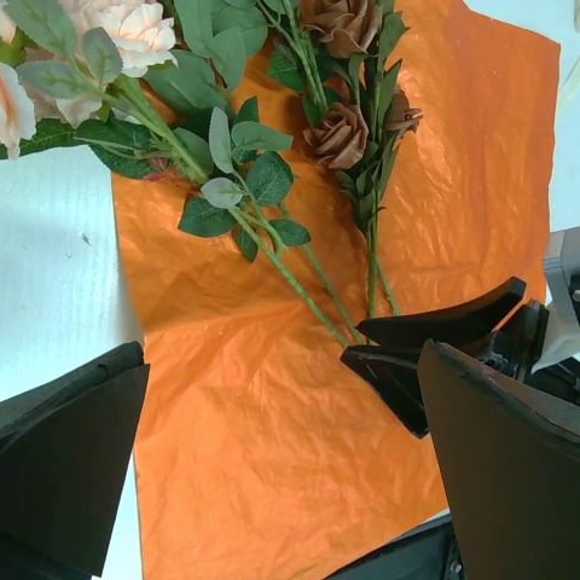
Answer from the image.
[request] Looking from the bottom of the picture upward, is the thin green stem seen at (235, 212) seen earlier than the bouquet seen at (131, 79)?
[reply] Yes
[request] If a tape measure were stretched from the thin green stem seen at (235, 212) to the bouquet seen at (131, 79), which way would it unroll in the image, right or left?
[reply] Left
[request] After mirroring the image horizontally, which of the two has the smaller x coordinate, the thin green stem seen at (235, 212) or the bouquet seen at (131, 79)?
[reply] The thin green stem
